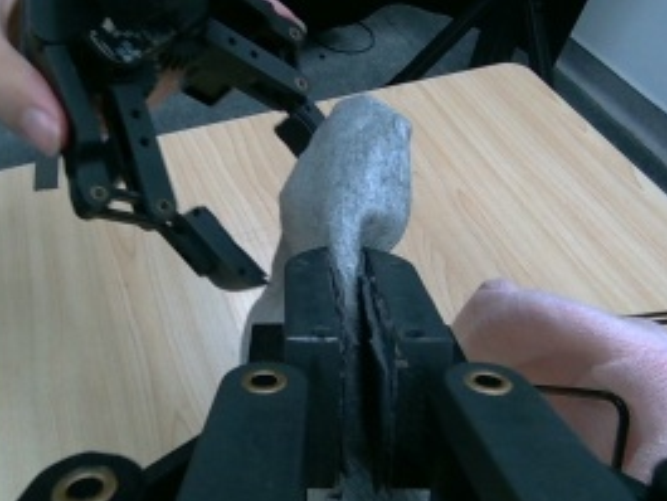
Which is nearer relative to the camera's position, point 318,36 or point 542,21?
point 542,21

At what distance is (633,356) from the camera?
17.8 centimetres

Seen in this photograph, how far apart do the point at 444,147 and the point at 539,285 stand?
17.0 centimetres

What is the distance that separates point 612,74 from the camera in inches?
62.47

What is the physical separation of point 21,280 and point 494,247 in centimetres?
37.9

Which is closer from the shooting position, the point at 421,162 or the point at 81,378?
the point at 81,378

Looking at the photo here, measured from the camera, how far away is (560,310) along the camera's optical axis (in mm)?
200

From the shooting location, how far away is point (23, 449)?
0.33 m

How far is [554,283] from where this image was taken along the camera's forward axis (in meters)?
0.45

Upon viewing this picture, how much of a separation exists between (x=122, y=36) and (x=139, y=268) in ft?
0.88

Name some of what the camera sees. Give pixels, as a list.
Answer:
- grey cloth (338,195)

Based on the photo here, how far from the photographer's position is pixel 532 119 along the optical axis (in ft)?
1.90

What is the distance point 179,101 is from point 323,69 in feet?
1.40

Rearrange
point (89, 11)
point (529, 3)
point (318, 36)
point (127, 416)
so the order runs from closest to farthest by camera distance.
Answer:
point (89, 11) → point (127, 416) → point (529, 3) → point (318, 36)

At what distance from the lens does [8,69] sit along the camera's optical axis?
0.18 metres

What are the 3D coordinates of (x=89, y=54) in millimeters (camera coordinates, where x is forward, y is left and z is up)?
(181, 83, 67)

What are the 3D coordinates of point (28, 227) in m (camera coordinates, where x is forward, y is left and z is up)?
(0.440, 0.254, 0.019)

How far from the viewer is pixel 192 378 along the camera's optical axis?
368mm
